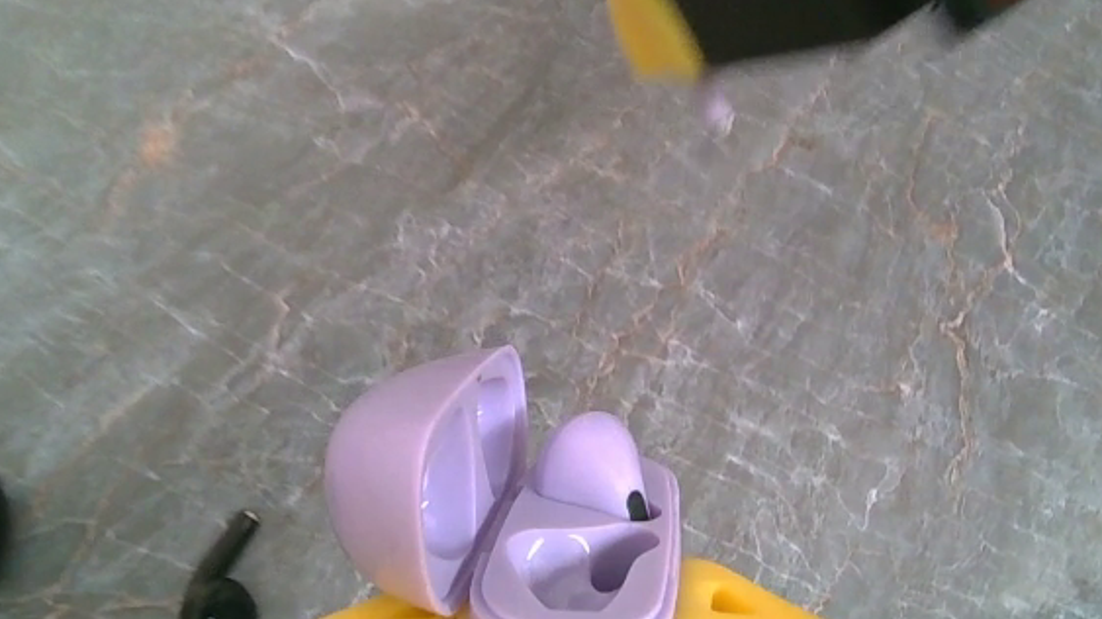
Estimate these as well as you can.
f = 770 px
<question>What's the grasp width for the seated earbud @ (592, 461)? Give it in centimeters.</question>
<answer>1.2 centimeters.</answer>
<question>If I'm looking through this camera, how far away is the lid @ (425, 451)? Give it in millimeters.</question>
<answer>71 millimeters.</answer>
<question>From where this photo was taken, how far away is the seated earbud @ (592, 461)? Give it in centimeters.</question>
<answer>9.0 centimeters.</answer>
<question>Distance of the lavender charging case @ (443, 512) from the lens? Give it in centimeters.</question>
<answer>7.7 centimeters.</answer>
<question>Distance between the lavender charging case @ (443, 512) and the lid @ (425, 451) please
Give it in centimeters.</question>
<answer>1.0 centimeters.</answer>
